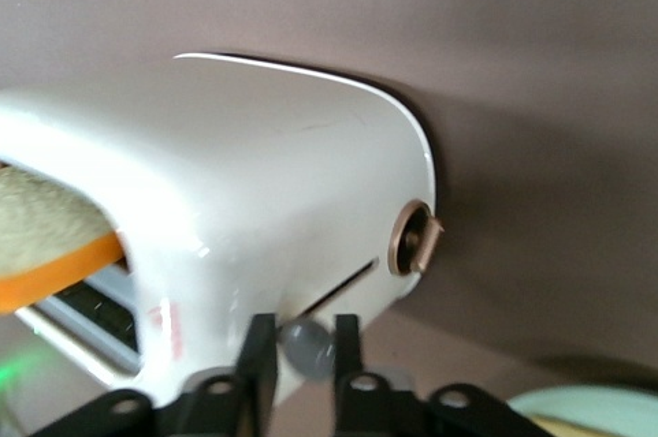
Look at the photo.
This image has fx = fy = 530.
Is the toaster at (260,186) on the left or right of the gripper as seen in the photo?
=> From what I can see, left.
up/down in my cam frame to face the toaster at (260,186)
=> Camera frame says up.
